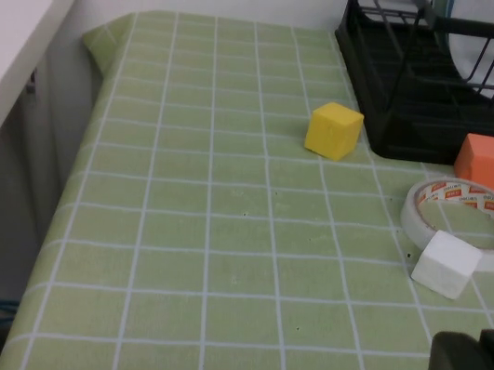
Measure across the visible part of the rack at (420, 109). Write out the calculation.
True size ≈ 13.0 cm
Edge pixels: (440, 163), (454, 18)
Apparent size = √((454 - 440)² + (163 - 18)²) = 146 px
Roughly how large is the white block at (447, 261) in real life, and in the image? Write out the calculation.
True size ≈ 4.0 cm
Edge pixels: (432, 290), (460, 239)
Apparent size = √((460 - 432)² + (290 - 239)²) = 58 px
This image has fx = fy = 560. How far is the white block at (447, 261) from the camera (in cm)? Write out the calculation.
Distance from the camera = focal length × true size / apparent size = 560 × 4.0 / 58 = 38.6 cm
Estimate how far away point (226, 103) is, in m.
0.581
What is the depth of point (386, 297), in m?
0.387
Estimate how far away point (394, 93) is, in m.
0.551
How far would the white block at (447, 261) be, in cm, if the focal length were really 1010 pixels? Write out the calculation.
Distance from the camera = focal length × true size / apparent size = 1010 × 4.0 / 58 = 69.7 cm
